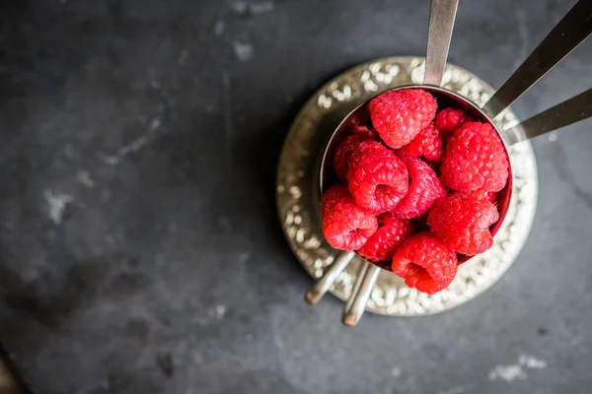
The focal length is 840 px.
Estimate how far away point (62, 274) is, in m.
0.39
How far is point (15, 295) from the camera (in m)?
0.39
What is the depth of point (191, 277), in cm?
38.8
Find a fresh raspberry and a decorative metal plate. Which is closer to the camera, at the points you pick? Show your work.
Fresh raspberry: pixel (464, 222), depth ≈ 28.9 cm
Decorative metal plate: pixel (308, 189), depth ≈ 37.2 cm
Comparison: 28.9 < 37.2
Closer: fresh raspberry
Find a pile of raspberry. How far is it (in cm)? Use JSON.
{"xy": [415, 189], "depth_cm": 29.5}
